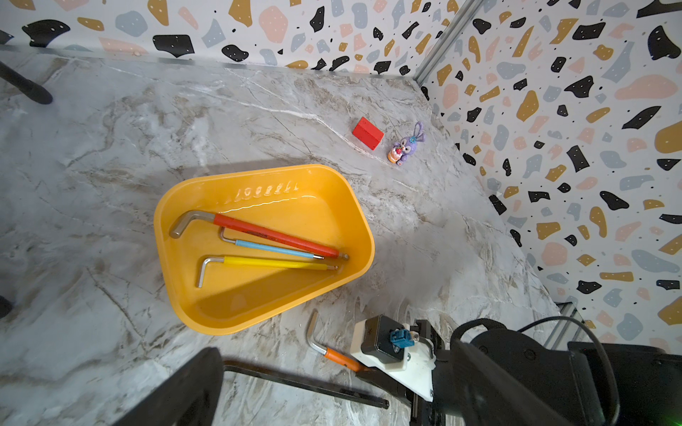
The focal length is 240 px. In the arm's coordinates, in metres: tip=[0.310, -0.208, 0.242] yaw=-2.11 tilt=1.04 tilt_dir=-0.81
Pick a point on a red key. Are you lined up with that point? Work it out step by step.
Red key: pixel (276, 235)
Going straight down, the gripper lands at: (255, 363)
Error right in the image ≈ 0.001 m
Error up in the image ≈ 0.143 m
Image right, in the arm's axes = (cos(yaw), sin(yaw)) = (cos(-2.11), sin(-2.11)) = (-0.513, -0.858)
Image up, in the arm's axes = (-sin(yaw), cos(yaw)) = (0.858, -0.513)
Move = error right * image right + error up * image up = 0.001 * (-0.513, -0.858) + 0.143 * (0.858, -0.513) = (0.122, -0.074) m
Goal = tip + move = (0.310, -0.208) + (0.122, -0.074) = (0.432, -0.282) m
Length of the move = sqrt(0.122^2 + (-0.074)^2) = 0.143 m
Lined up (within 0.02 m)? 0.143 >= 0.02, so no
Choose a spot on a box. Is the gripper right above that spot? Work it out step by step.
Box: pixel (302, 213)
Going straight down, the gripper lands at: (255, 363)
Error right in the image ≈ 0.038 m
Error up in the image ≈ 0.190 m
Image right, in the arm's axes = (cos(yaw), sin(yaw)) = (cos(-2.11), sin(-2.11)) = (-0.513, -0.858)
Image up, in the arm's axes = (-sin(yaw), cos(yaw)) = (0.858, -0.513)
Move = error right * image right + error up * image up = 0.038 * (-0.513, -0.858) + 0.190 * (0.858, -0.513) = (0.144, -0.130) m
Goal = tip + move = (0.310, -0.208) + (0.144, -0.130) = (0.454, -0.338) m
Length of the move = sqrt(0.144^2 + (-0.130)^2) = 0.194 m
Lined up (within 0.02 m)? 0.194 >= 0.02, so no
